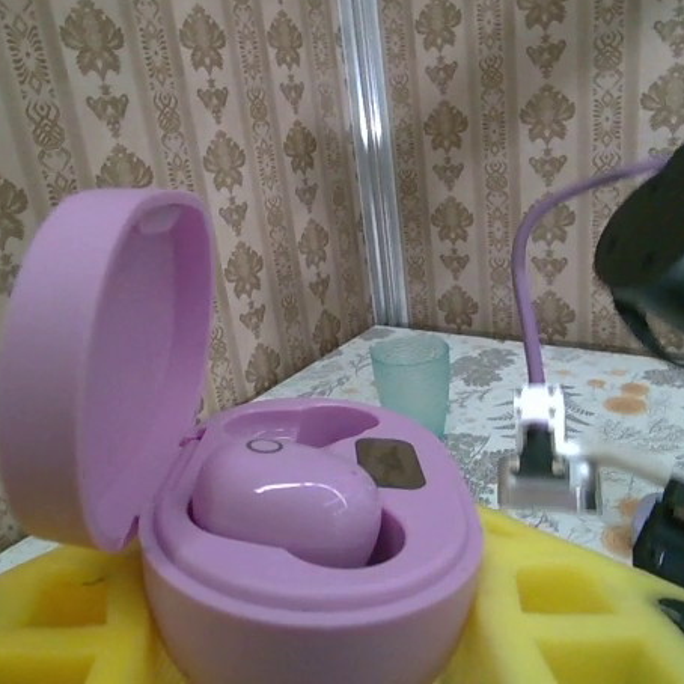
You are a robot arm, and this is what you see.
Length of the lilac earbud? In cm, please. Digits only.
2.1
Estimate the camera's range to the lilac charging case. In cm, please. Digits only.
7.6
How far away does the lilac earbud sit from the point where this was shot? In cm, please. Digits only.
6.1
